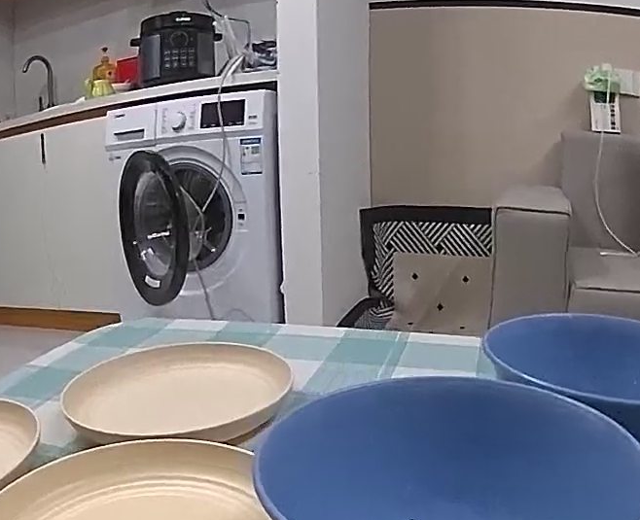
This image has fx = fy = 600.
How far does the spot at 211,134 sit from the spot at 495,424?
[A] 1.6 metres
[B] 0.9 metres
Answer: [A] 1.6 metres
Is the spot at 40,236 in front of the spot at 495,424, as seen from the camera?
[A] No
[B] Yes
Answer: [A] No
Compute the depth of the spot at 177,51 in camera coordinates.
[A] 1.1 metres
[B] 1.9 metres
Answer: [B] 1.9 metres
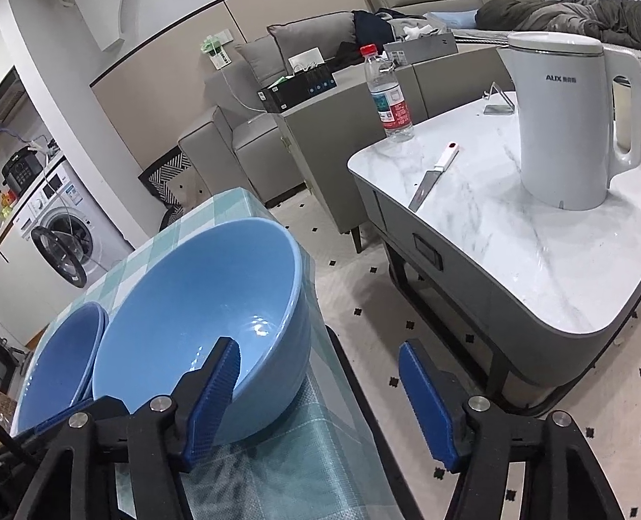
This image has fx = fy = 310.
How far does the spot at 461,400 sit from the spot at 345,119?
[A] 0.4 metres
[B] 0.7 metres
Answer: [B] 0.7 metres
Is the spot at 461,400 in front of the spot at 345,119, as seen from the camera?
[A] Yes
[B] No
Answer: [A] Yes
Compute the depth of the spot at 493,38 in camera coordinates.
[A] 0.2 metres
[B] 1.0 metres
[C] 0.5 metres
Answer: [B] 1.0 metres
